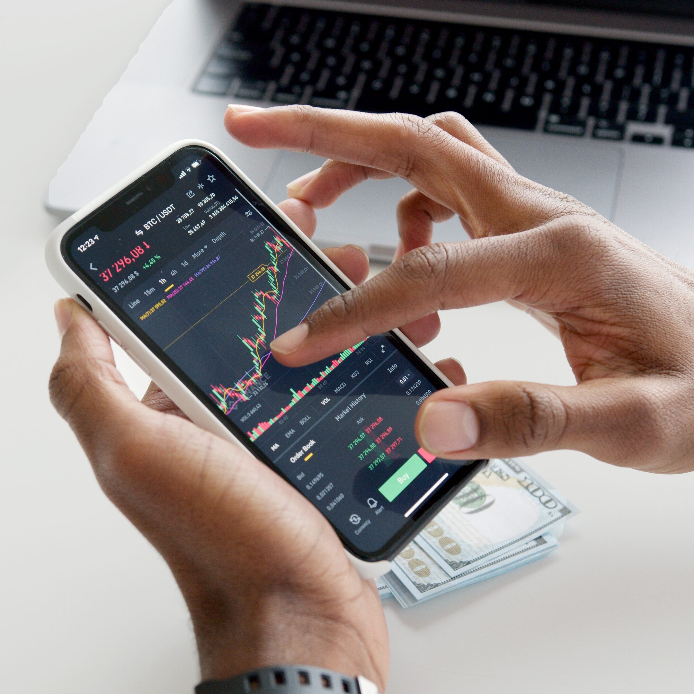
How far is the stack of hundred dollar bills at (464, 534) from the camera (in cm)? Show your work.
Opposite edges: (405, 607), (538, 475)
Actual span: about 6.9 cm
Span in the image = sqrt((538 - 405)^2 + (607 - 475)^2) = 187 px
Focal length: about 1210 px
Depth = focal length * actual span / span in the image = 1210 * 6.9 / 187 = 44.6 cm
